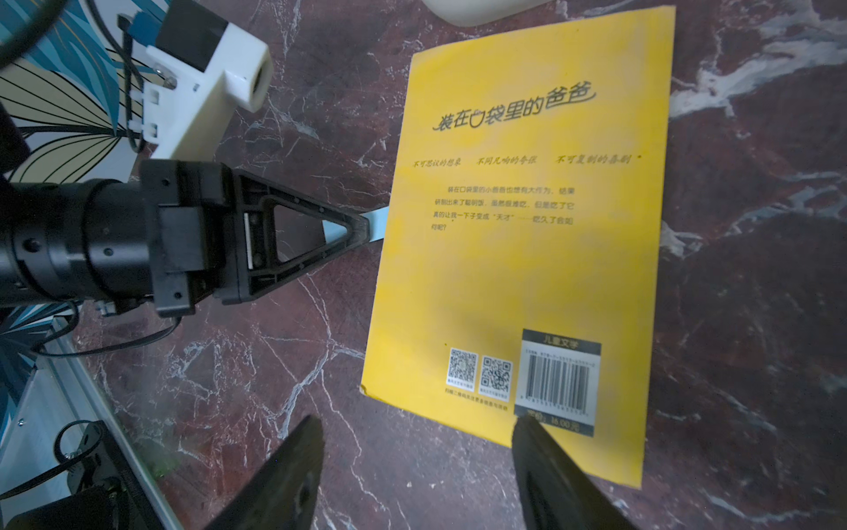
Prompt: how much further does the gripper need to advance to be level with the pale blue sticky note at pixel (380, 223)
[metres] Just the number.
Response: 0.132

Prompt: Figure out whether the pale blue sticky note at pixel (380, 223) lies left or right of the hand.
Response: left

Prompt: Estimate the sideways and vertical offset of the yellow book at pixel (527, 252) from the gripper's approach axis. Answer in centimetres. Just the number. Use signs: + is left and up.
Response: [-5.6, 2.3]

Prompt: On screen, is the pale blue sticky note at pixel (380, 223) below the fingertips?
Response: no

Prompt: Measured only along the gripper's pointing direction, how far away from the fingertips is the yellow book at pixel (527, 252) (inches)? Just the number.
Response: 3.0

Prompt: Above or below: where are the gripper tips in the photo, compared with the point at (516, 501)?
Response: above

